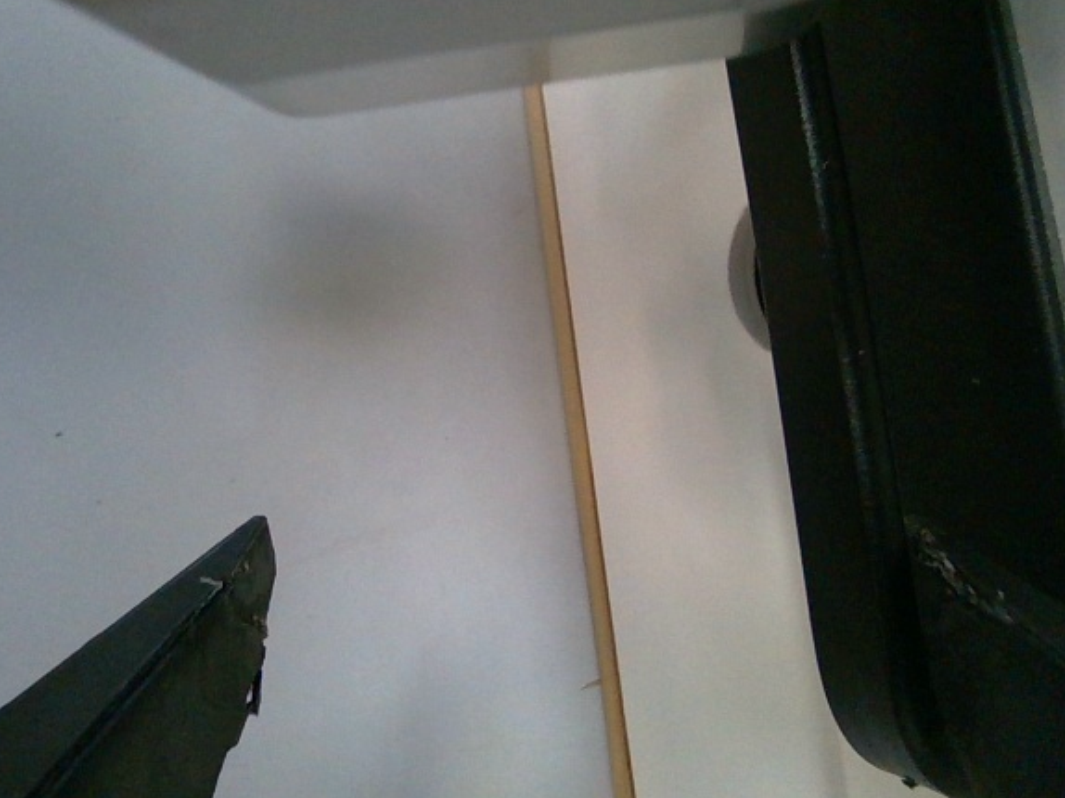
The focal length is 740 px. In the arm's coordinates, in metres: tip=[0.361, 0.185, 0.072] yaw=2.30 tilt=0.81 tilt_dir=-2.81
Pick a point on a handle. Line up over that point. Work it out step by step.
Handle: at (839, 349)
Going straight down, the gripper lands at: (354, 535)
Offset right in the image ≈ 0.028 m
Offset up in the image ≈ 0.025 m
Image right, in the arm's axes = (cos(yaw), sin(yaw)) = (cos(2.30), sin(2.30)) = (-0.666, 0.746)
Image up, in the arm's axes = (-sin(yaw), cos(yaw)) = (-0.746, -0.666)
Move = offset right × image right + offset up × image up = 0.028 × (-0.666, 0.746) + 0.025 × (-0.746, -0.666) = (-0.037, 0.004) m
Target = tip + move = (0.361, 0.185) + (-0.037, 0.004) = (0.324, 0.189) m
Length of the move = √((-0.037)² + 0.004²) = 0.037 m
Already lined up (within 0.02 m)? 0.037 ≥ 0.02, so no
